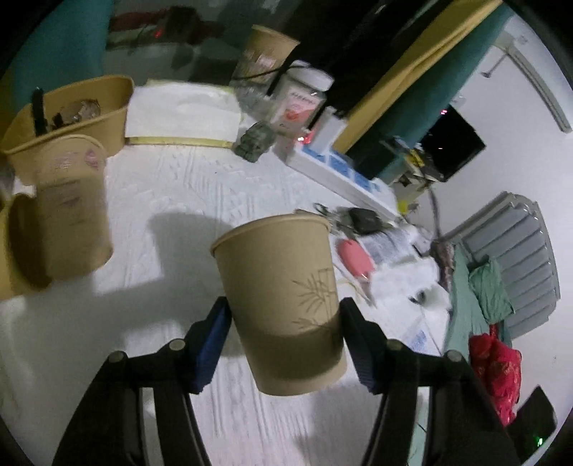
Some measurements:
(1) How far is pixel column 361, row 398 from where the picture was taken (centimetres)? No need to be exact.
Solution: Its depth is about 17 cm.
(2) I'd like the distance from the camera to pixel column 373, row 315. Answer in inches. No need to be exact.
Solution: The camera is 9 in from pixel column 373, row 315.
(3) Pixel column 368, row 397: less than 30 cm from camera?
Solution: yes
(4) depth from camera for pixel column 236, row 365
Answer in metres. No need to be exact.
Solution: Looks like 0.14 m.
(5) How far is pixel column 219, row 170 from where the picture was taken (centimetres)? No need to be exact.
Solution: 23 cm or so.
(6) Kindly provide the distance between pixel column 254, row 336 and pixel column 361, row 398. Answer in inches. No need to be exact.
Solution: Best guess: 6 in.
